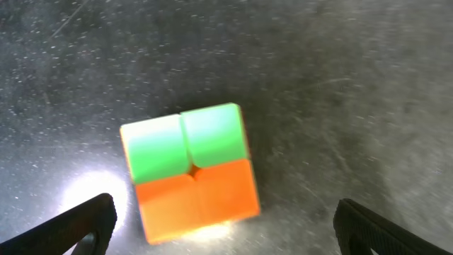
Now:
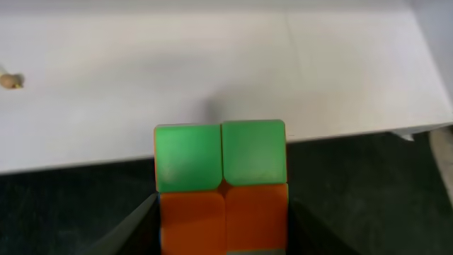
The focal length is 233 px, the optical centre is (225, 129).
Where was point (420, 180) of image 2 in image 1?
out of view
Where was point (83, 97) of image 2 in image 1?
out of view
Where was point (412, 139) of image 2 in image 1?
out of view
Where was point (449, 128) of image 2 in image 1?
out of view
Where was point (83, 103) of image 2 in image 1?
out of view
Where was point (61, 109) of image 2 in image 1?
out of view
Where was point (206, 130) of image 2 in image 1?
moved
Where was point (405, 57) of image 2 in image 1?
out of view
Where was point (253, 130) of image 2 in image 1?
moved
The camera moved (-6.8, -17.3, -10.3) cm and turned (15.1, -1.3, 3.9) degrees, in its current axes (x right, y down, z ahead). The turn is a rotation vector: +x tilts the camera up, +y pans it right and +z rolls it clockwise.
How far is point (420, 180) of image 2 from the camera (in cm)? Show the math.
Match in image 1: out of view, so can't triangulate
Depth by eye ~ 32.7 cm
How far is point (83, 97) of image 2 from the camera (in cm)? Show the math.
Match in image 1: out of view, so can't triangulate
Depth by eye ~ 19.8 cm
